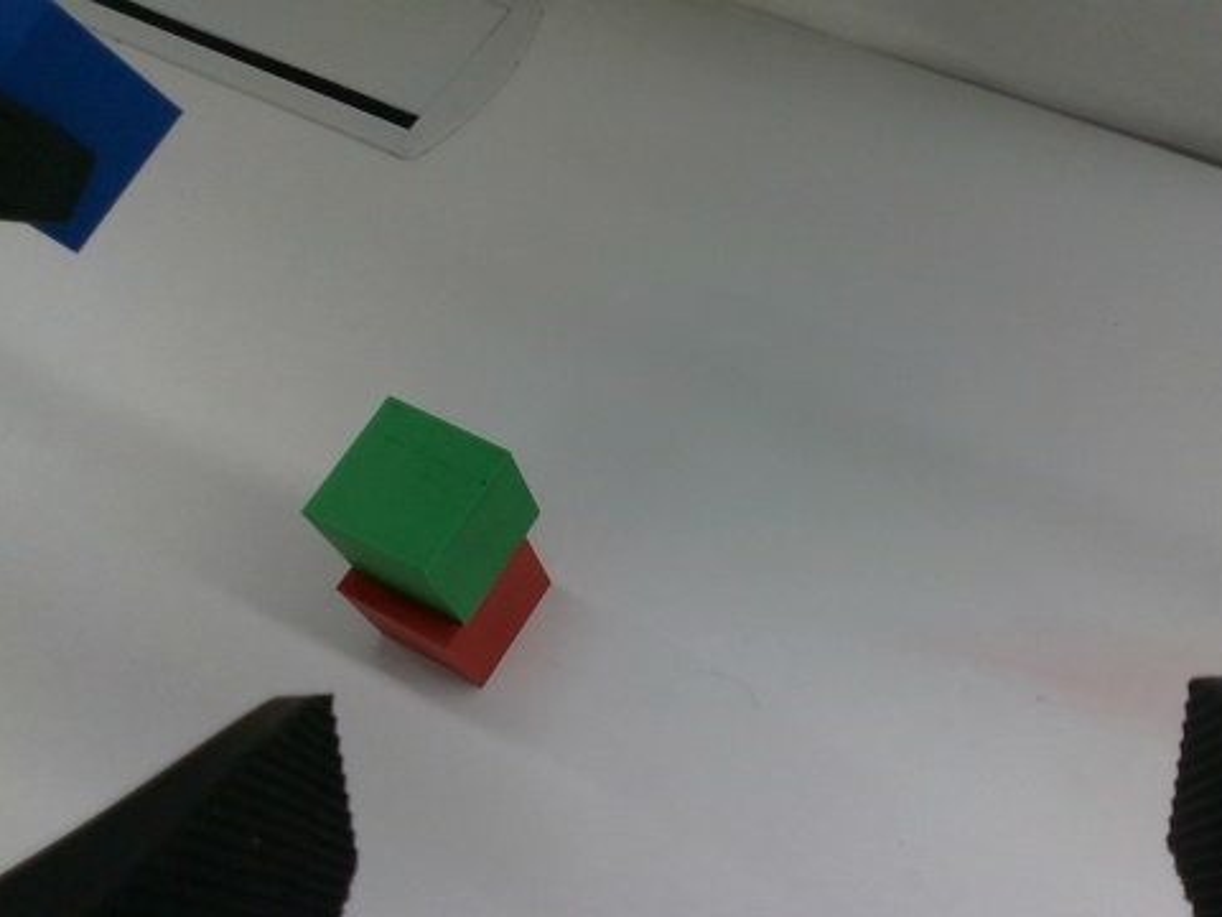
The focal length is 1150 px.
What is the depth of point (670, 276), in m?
0.544
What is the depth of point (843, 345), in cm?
52.2
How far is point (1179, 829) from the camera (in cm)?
11.9
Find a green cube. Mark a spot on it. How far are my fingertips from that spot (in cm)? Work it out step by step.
Where the fingertips would meet: pixel (784, 775), depth ≈ 11.9 cm
Green cube: pixel (421, 508), depth ≈ 38.2 cm
Forward = object depth - fingertip depth = 38.2 - 11.9 = 26.3 cm
Right of the fingertips ≈ -10.4 cm
Down from the fingertips ≈ -1.8 cm
Distance = √(forward² + right² + down²) = √(26.3² + (-10.4)² + (-1.8)²) = 28.3 cm
